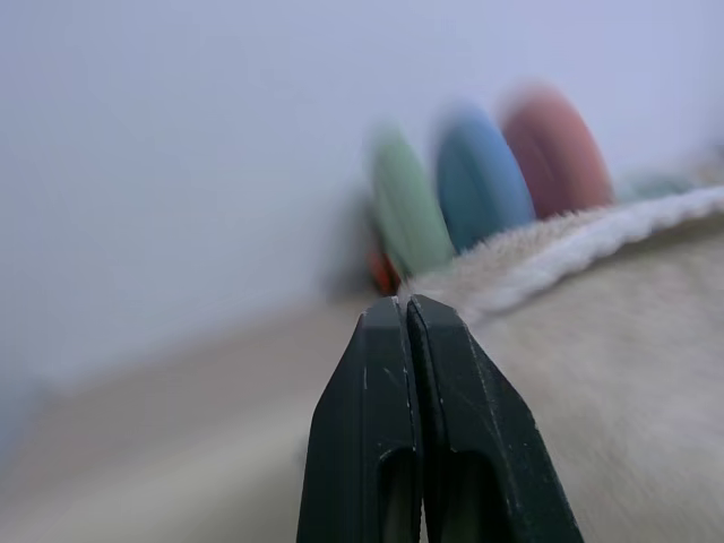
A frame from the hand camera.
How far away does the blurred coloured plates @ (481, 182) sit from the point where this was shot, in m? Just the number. 0.404
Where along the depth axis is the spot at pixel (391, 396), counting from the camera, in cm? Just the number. 6.4
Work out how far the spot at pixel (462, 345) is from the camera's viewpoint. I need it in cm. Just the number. 7.3
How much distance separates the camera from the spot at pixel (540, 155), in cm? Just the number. 42.9
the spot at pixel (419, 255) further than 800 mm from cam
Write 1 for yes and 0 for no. 0
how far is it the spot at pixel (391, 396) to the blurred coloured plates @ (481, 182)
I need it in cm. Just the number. 37.0
